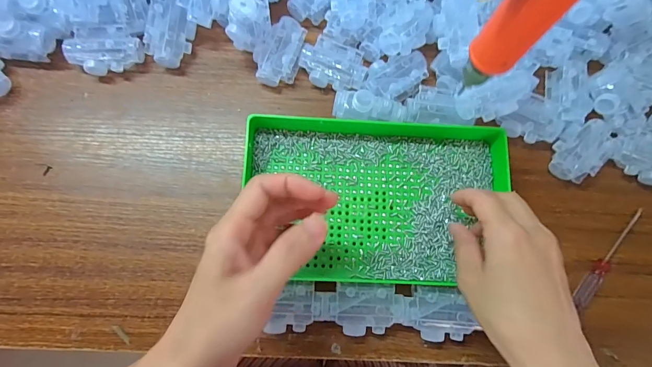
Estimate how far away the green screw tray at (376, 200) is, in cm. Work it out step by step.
Opposite edges: (242, 175), (511, 190)
Physical size across the line of sight: about 25.3 cm
Apparent size = sqrt((511 - 242)^2 + (190 - 175)^2) = 269 px
Focal length: about 370 px
Distance = focal length * physical size / apparent size = 370 * 25.3 / 269 = 34.8 cm
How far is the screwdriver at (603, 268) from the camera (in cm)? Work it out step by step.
Opposite edges: (641, 208), (575, 307)
Physical size across the line of sight: about 11.6 cm
Apparent size = sqrt((641 - 575)^2 + (307 - 208)^2) = 119 px
Distance = focal length * physical size / apparent size = 370 * 11.6 / 119 = 36.1 cm
